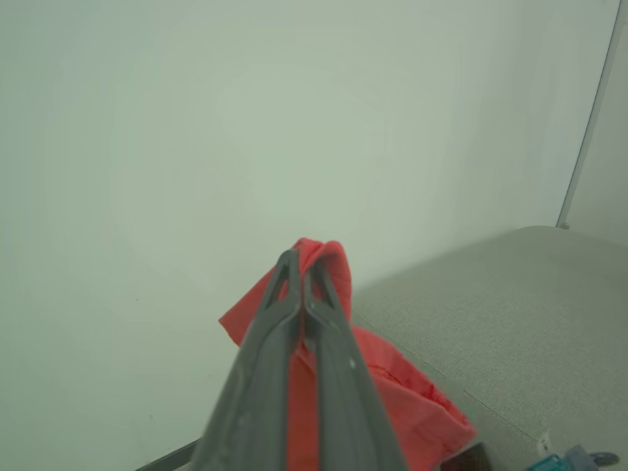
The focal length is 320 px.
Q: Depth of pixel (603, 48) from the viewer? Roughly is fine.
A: 49 inches
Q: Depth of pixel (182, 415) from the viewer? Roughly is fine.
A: 24 inches
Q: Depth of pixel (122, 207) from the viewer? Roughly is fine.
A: 17 inches
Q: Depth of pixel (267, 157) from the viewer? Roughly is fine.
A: 22 inches
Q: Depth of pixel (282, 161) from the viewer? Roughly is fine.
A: 23 inches
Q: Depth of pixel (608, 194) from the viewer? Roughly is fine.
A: 48 inches
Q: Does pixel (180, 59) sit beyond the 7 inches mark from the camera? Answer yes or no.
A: yes
